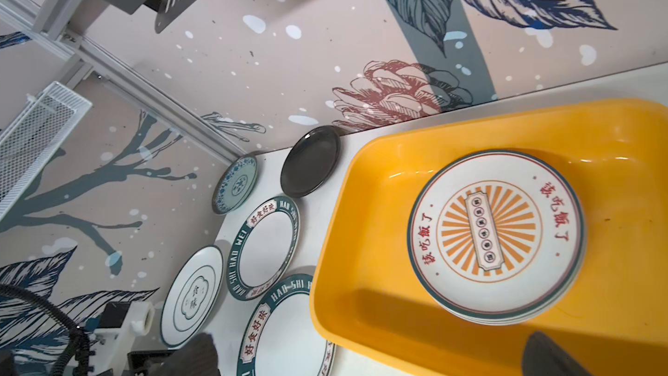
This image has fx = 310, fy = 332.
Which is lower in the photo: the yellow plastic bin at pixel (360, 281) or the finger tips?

the finger tips

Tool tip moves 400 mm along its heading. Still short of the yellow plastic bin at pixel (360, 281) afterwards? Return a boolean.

false

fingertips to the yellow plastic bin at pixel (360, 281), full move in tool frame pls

left 9 mm; down 225 mm; forward 248 mm

